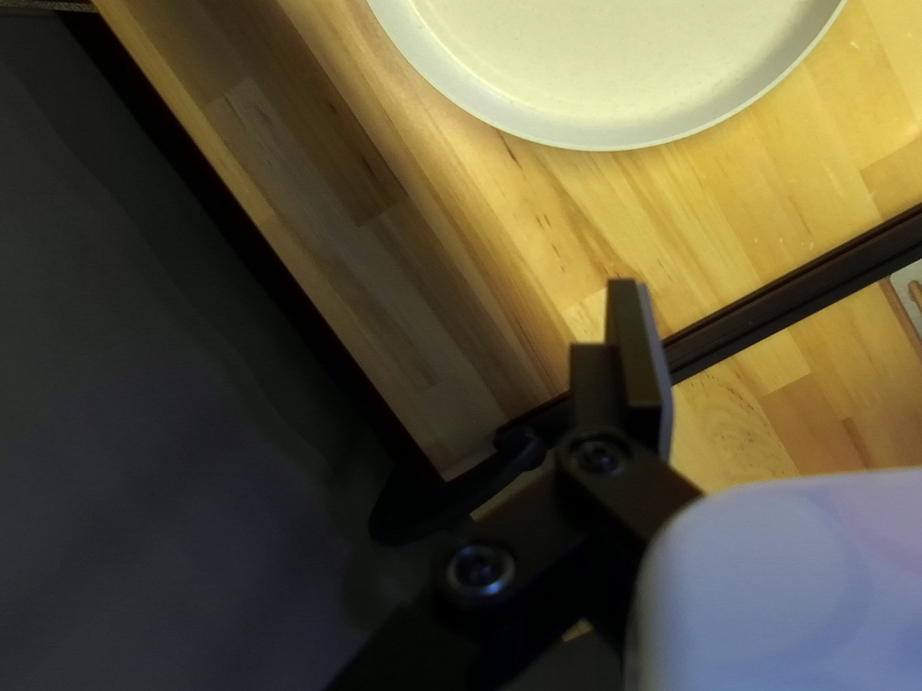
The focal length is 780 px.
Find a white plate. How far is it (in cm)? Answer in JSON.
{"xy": [601, 22], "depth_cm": 38.2}
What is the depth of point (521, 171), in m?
0.41
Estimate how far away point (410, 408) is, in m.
0.47
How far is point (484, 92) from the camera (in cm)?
39.3
